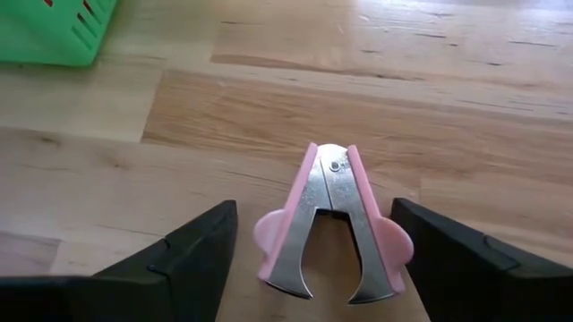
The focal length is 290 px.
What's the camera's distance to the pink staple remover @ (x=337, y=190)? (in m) 0.097 m from the camera.
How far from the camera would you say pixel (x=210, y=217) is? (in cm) 8.8 cm or so.
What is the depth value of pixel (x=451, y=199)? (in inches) Somewhere near 4.2 in.
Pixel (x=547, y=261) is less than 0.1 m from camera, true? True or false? True.
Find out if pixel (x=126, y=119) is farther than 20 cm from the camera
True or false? False.
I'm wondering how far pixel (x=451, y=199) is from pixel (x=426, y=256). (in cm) 3.2 cm or so.
